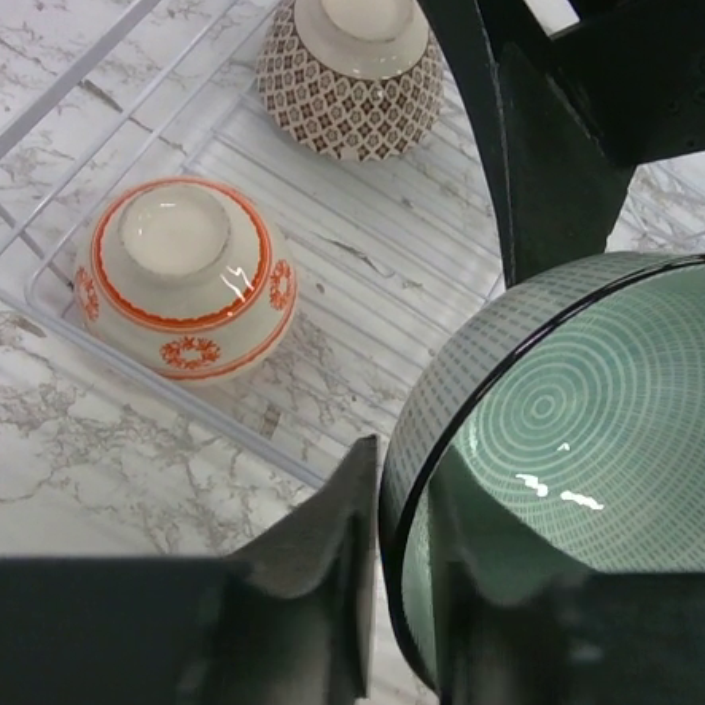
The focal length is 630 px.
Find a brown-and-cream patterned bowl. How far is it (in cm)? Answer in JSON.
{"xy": [349, 67], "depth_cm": 33.0}
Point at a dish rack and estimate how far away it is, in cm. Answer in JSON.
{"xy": [392, 241], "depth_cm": 39.5}
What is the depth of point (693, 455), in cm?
16.8
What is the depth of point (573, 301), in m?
0.114
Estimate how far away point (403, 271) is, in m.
0.392
